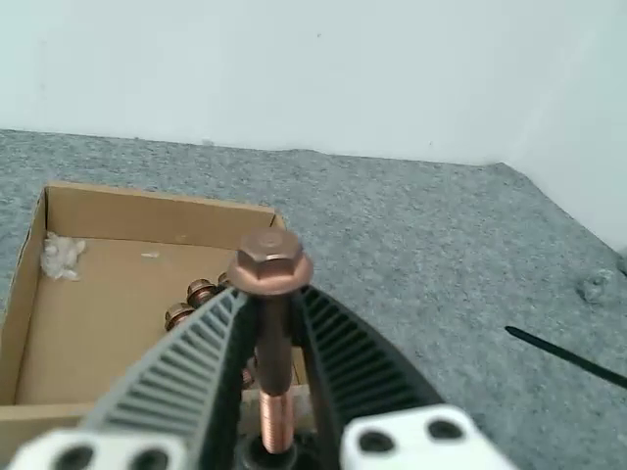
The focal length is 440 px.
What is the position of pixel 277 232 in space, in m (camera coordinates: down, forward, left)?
(0.000, 0.118, 0.007)

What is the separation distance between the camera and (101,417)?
0.260ft

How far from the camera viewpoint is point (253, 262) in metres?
0.111

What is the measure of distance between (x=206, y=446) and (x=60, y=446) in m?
0.023

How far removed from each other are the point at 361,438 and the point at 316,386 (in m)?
0.023

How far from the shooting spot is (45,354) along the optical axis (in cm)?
24.3

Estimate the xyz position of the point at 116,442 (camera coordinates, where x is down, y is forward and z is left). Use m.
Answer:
(0.033, 0.072, 0.030)

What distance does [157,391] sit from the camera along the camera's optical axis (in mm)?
86

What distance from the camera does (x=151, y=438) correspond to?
7.3 cm

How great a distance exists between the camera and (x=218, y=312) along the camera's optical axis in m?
0.112

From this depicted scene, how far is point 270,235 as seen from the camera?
11.7 centimetres

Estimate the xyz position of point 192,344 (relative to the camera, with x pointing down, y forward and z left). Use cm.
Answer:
(2.4, 9.9, 2.5)

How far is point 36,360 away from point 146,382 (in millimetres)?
193

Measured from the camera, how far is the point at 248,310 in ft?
0.370

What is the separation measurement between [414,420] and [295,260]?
0.049 meters

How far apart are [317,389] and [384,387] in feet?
0.048

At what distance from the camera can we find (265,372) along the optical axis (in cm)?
13.5

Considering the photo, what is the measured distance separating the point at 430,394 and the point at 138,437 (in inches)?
2.06
